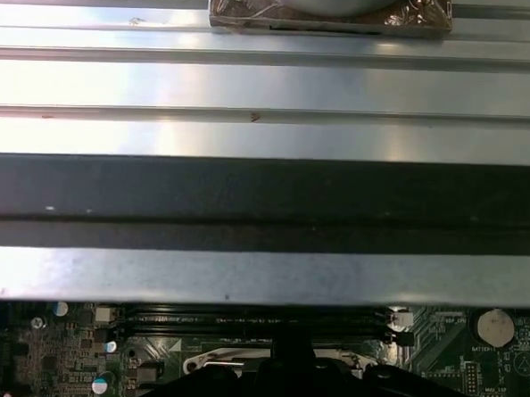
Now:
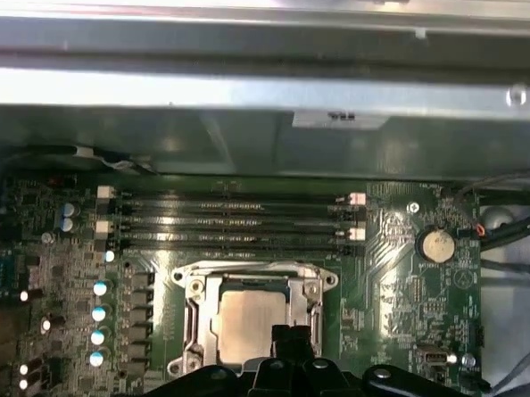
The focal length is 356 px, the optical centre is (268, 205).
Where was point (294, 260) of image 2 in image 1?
[329, 345]
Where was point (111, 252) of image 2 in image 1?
[112, 343]
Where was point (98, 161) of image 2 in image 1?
hidden
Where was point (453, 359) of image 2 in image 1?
out of view
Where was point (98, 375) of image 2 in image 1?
out of view
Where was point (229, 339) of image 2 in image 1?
out of view
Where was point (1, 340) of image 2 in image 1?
out of view
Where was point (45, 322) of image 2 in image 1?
out of view
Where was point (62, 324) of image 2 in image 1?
out of view
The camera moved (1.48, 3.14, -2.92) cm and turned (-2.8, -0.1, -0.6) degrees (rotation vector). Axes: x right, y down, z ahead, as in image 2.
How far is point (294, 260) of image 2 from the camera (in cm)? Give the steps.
In image 1: (329, 345)
Lens distortion: small
Corrected for the turn = (329, 345) rotated by (2.8, 0.1, 0.6) degrees = (327, 326)
Parallax in y = 326 - 260 = 66 px
Pixels from centre = 326 - 205 = 121 px
Depth = (focal length * move down - pixels from centre * move ahead) / parallax = (356 * 3.14 - 121 * (-2.92)) / 66 = (1117.84 - (-353.32)) / 66 = 1471.16 / 66 = 22.3 cm
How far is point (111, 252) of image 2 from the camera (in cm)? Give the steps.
In image 1: (112, 343)
Lens distortion: small
Corrected for the turn = (112, 343) rotated by (2.8, 0.1, 0.6) degrees = (114, 322)
Parallax in y = 322 - 252 = 70 px
Pixels from centre = 322 - 205 = 117 px
Depth = (focal length * move down - pixels from centre * move ahead) / parallax = (356 * 3.14 - 117 * (-2.92)) / 70 = (1117.84 - (-341.64)) / 70 = 1459.48 / 70 = 20.8 cm
